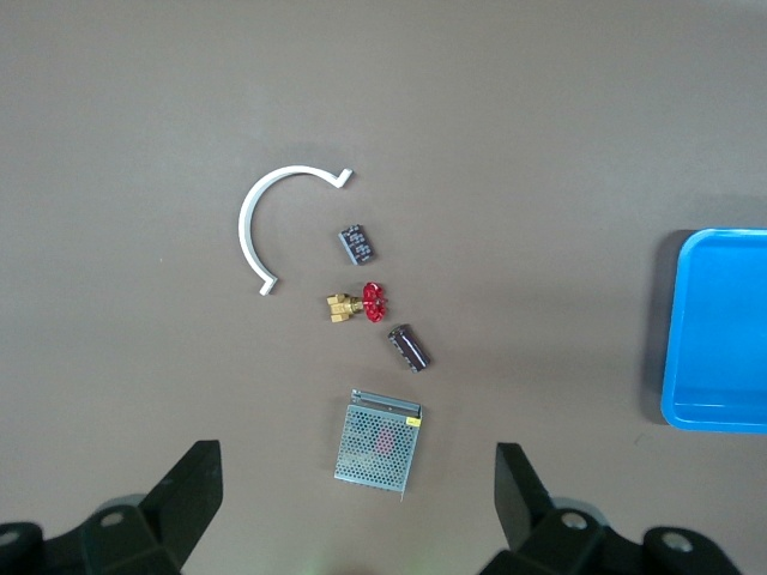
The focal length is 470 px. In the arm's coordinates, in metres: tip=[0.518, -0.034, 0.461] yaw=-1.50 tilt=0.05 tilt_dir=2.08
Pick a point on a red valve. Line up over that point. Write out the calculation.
Red valve: at (374, 300)
Spot straight below the gripper: (396, 300)
Gap right in the picture ≈ -0.027 m
Gap up in the picture ≈ 0.007 m
Picture right, in the arm's axes = (cos(yaw), sin(yaw)) = (cos(-1.50), sin(-1.50)) = (0.071, -0.997)
Picture up, in the arm's axes = (-sin(yaw), cos(yaw)) = (0.997, 0.071)
Move = gap right × picture right + gap up × picture up = -0.027 × (0.071, -0.997) + 0.007 × (0.997, 0.071) = (0.005, 0.027) m
Goal = tip + move = (0.518, -0.034) + (0.005, 0.027) = (0.523, -0.007) m
Length of the move = √(0.005² + 0.027²) = 0.027 m
Lined up to begin with (within 0.02 m)? 0.027 ≥ 0.02, so no
